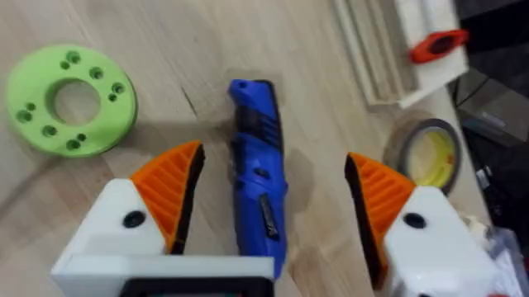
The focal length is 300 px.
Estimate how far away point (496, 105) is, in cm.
158.7
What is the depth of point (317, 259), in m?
0.359
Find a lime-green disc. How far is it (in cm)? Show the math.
Location: (61, 64)
Opposite edges: (71, 45), (71, 157)
Size in the image = 157 − 45 = 112 px
Physical size ≈ 8.7 cm
Depth = focal length × physical size ÷ size in the image = 300 × 8.7 ÷ 112 = 23.3 cm
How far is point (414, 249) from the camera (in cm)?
10.9
